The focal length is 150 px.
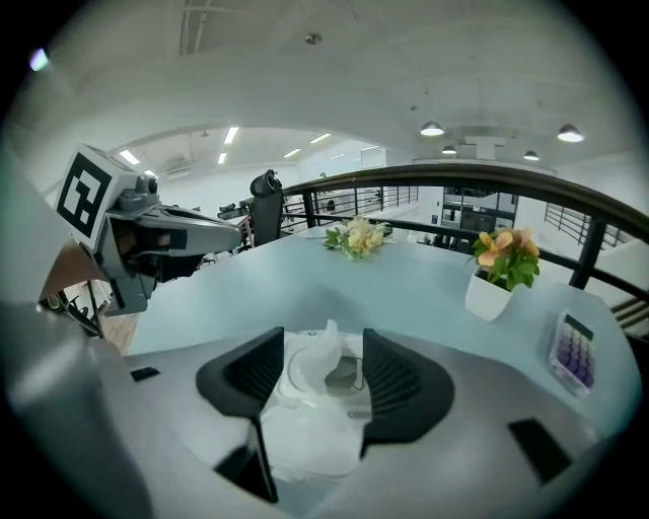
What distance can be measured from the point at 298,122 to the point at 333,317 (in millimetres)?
3316

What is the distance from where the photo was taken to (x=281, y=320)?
0.767 ft

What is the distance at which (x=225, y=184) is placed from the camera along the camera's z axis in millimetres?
4455

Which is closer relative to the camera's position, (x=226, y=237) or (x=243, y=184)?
(x=226, y=237)

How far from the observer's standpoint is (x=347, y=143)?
4.587m

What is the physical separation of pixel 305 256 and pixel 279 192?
27.64 inches

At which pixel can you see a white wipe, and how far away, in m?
(326, 345), 0.128 m

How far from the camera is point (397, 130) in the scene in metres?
3.386

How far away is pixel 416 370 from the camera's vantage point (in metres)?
0.048

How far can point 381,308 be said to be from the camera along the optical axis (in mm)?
234

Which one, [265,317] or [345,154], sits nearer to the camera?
[265,317]

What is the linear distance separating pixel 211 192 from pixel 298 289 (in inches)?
232.18

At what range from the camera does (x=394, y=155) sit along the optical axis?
438.2 centimetres

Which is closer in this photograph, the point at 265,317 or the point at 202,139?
the point at 265,317

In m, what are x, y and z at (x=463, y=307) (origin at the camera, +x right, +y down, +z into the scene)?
(0.230, 0.085, 0.197)

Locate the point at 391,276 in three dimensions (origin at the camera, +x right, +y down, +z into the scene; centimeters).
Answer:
(14.3, 4.2, 31.5)

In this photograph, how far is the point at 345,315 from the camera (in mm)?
232

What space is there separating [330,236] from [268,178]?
79.5cm
